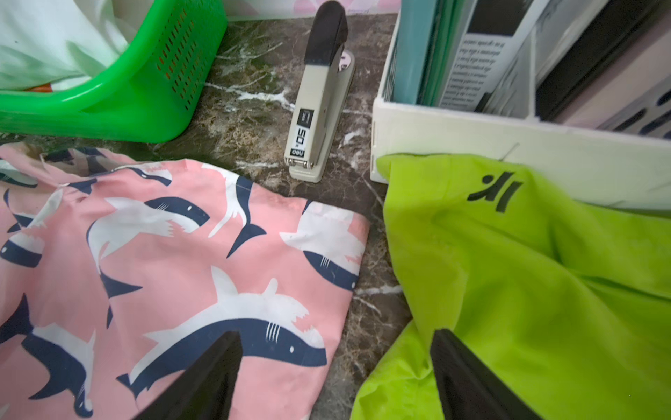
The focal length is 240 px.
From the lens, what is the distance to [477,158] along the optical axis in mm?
150

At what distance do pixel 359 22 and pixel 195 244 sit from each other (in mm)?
303

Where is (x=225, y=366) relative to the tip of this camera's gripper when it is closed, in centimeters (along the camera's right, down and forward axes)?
(-3.9, 0.1, -1.1)

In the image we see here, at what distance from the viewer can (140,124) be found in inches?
8.92

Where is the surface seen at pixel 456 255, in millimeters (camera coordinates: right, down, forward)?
(89, 30, 168)

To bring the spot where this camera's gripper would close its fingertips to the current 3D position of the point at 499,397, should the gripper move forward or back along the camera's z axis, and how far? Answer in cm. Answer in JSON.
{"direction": "back", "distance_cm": 3.3}

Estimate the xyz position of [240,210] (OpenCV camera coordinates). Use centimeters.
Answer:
(-9.0, 0.0, 22.8)

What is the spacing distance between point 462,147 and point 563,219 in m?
0.08

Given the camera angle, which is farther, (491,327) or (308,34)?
(308,34)

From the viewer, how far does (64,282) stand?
0.23 metres

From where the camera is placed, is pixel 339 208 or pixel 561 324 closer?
pixel 561 324

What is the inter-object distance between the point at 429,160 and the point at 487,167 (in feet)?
0.12

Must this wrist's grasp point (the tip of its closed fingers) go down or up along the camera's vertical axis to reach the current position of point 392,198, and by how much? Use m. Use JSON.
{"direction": "up", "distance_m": 0.058}

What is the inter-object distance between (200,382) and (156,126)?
0.830 feet

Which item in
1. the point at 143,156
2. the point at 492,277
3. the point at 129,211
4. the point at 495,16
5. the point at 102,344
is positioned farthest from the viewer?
the point at 143,156

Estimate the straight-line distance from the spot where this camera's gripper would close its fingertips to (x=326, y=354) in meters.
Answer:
0.10

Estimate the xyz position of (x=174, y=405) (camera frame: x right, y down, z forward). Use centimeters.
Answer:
(-4.1, 4.7, 6.0)

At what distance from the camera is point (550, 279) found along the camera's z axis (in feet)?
0.48

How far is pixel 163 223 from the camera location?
23.2cm

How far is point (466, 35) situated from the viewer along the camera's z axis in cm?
15.3

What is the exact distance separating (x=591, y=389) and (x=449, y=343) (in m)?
0.13

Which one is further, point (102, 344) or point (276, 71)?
point (276, 71)

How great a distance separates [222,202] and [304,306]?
128mm

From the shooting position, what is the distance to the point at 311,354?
17.7 centimetres

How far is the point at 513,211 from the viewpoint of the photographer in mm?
165

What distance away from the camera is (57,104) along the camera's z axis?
0.543 ft

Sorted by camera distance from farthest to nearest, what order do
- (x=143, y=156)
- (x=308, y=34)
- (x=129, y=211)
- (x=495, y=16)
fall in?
(x=308, y=34), (x=143, y=156), (x=129, y=211), (x=495, y=16)
